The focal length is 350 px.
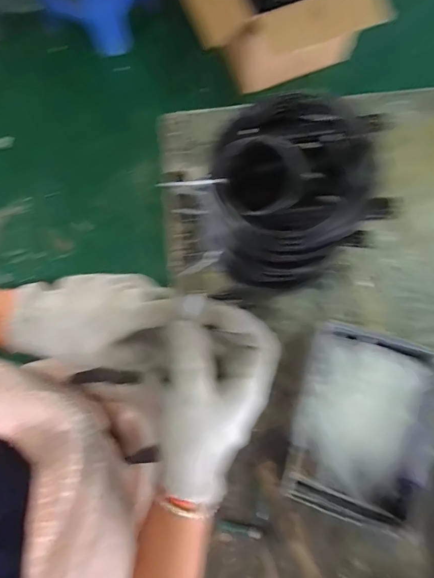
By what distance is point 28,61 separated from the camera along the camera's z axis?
1662mm

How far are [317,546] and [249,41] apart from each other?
4.787 ft

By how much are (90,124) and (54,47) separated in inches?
14.26

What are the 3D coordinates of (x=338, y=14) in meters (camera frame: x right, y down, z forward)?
(0.418, -0.945, 1.212)

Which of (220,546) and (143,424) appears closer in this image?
(143,424)

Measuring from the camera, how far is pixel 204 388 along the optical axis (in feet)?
0.856

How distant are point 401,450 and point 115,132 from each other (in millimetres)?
1798

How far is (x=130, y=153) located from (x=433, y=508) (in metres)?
1.802

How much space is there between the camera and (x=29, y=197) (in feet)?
4.871

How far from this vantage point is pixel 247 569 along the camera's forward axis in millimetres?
518

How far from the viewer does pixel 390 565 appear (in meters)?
0.515

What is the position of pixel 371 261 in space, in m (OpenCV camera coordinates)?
(0.273, -0.048, 0.627)

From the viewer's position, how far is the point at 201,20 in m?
1.394

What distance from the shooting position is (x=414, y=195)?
650 mm

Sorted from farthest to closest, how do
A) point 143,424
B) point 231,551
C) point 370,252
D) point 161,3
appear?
point 161,3, point 370,252, point 231,551, point 143,424

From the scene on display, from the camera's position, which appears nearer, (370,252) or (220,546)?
(220,546)

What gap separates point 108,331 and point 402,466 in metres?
0.468

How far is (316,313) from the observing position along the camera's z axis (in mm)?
592

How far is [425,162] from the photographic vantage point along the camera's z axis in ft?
2.179

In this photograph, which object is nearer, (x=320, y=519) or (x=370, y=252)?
(x=320, y=519)

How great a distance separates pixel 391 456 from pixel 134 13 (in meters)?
1.924

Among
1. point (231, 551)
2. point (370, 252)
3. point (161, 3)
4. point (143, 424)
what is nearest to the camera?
point (143, 424)

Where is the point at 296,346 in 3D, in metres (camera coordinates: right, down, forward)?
(0.129, 0.094, 0.580)
